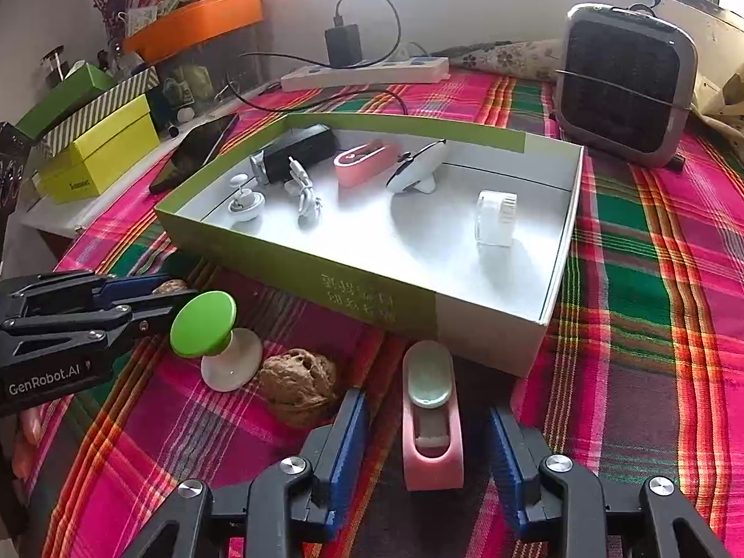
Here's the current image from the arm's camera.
Operator: If you rotated this photo by 180 degrees, would the pink-and-mint clip at (431, 427) be the higher of the two, compared with the pink clip at (374, 156)?
Robot: yes
Operator: If you ran a tape measure from the lens to each object, which of the pink clip at (374, 156) or the pink-and-mint clip at (431, 427) would give the larger reading?
Robot: the pink clip
